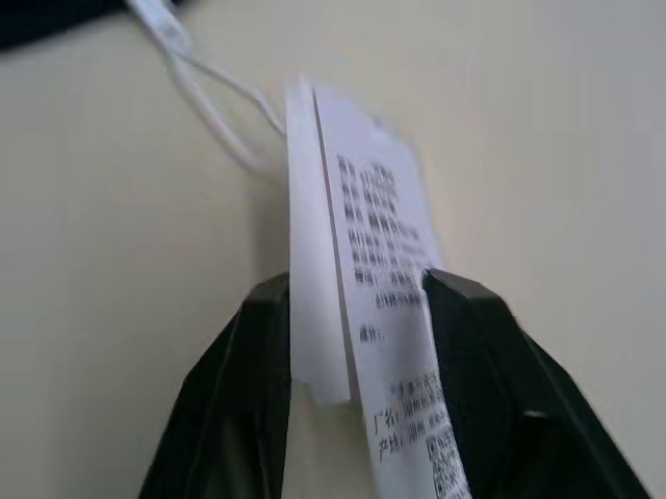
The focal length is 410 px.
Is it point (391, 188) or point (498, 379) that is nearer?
point (498, 379)

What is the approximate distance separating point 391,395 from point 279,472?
0.029 meters

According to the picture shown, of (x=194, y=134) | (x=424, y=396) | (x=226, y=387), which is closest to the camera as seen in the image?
(x=226, y=387)

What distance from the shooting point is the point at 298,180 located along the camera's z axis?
9.4 cm

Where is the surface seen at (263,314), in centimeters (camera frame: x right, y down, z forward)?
(-1.1, 1.1, 7.0)

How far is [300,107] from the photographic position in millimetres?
103

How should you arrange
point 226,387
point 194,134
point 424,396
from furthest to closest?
point 194,134
point 424,396
point 226,387

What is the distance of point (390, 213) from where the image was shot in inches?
4.59

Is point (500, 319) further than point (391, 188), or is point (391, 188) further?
point (391, 188)

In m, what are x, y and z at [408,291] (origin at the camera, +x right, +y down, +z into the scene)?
(0.021, 0.011, 0.106)

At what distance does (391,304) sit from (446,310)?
0.063ft

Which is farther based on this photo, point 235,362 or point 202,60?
point 202,60

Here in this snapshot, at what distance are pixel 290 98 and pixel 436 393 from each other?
0.082m

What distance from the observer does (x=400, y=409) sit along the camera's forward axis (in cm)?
8.8

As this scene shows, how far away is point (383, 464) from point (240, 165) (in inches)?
4.58

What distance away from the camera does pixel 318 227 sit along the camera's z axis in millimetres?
88

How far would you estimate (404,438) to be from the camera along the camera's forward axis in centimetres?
8.7

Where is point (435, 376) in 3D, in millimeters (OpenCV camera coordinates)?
(27, 31, 101)

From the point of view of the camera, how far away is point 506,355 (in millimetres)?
64

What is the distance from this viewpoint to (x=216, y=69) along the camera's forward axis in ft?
0.569

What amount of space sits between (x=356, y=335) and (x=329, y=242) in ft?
0.066

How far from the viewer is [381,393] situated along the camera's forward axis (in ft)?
0.278

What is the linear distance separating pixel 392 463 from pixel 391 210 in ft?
0.214
